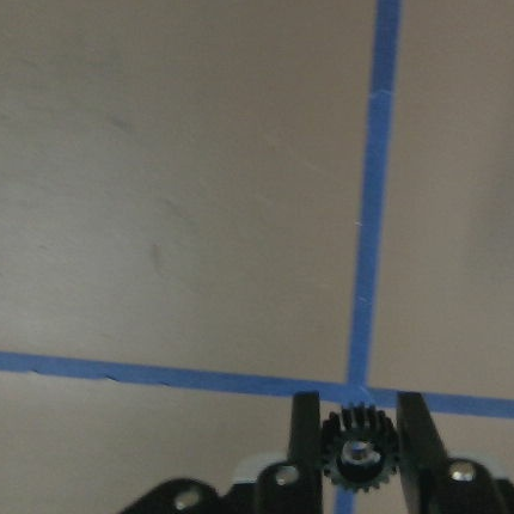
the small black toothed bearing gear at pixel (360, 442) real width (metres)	0.018
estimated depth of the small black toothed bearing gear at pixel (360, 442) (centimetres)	13.6
